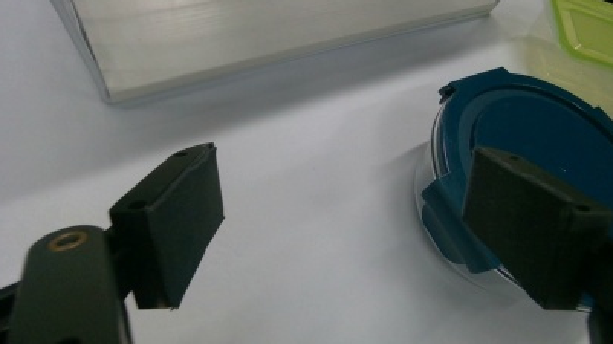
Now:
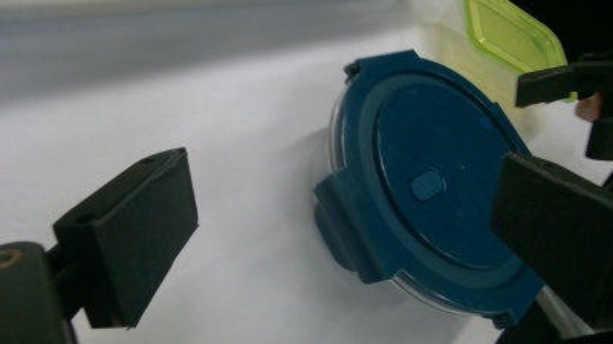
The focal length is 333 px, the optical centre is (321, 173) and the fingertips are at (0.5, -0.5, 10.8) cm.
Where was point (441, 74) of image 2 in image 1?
[534, 86]
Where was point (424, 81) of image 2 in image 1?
[517, 94]
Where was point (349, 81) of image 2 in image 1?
[444, 101]
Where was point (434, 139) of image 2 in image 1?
[532, 146]
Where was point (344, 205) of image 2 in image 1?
[451, 205]
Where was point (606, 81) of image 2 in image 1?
out of view
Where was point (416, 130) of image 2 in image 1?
[512, 139]
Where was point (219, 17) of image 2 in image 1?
[324, 60]
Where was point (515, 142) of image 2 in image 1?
out of view
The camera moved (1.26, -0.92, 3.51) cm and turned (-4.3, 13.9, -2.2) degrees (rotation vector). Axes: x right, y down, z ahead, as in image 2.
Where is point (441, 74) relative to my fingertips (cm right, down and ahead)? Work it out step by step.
Same point in image 1: (534, 86)
Lens distortion: small
Corrected for the turn = (534, 86) rotated by (4.3, -13.9, 2.2) degrees = (440, 76)
Parallax in y = 76 - 74 = 2 px, too small to triangulate
Depth by eye ≈ 20.5 cm
Right of the camera = (x - centre x) * depth / focal length = (441 - 321) * 20.5 / 333 = 7.4 cm
Down from the camera = (y - centre y) * depth / focal length = (74 - 173) * 20.5 / 333 = -6.1 cm
From the fingertips = (right, down, depth) - fingertips = (7.4, -6.1, 20.5) - (0.5, -0.5, 10.8) = (6.9, -5.6, 9.7) cm
Between the fingers? no
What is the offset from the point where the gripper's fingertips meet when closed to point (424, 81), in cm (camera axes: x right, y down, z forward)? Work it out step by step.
Same point in image 1: (517, 94)
Lens distortion: small
Corrected for the turn = (517, 94) rotated by (4.3, -13.9, 2.2) degrees = (426, 82)
Parallax in x = 426 - 424 = 2 px, too small to triangulate
Depth by eye ≈ 19.6 cm
Right of the camera = (x - centre x) * depth / focal length = (424 - 321) * 19.6 / 333 = 6.1 cm
Down from the camera = (y - centre y) * depth / focal length = (81 - 173) * 19.6 / 333 = -5.4 cm
From the fingertips = (right, down, depth) - fingertips = (6.1, -5.4, 19.6) - (0.5, -0.5, 10.8) = (5.6, -4.9, 8.8) cm
Between the fingers? no
